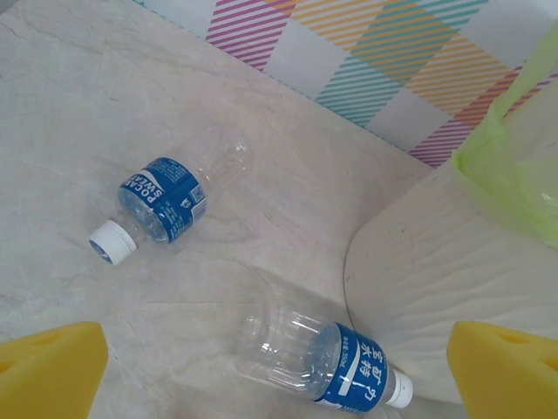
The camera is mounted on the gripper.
1. Locate a blue-label bottle with one point.
(x=345, y=367)
2. Find the cream bin and give the pixel.
(x=436, y=287)
3. At which pixel can you see a Pocari Sweat bottle, and how far away, in centimeters?
(x=161, y=199), 26.4cm
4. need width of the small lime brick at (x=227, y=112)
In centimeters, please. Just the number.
Not in the image
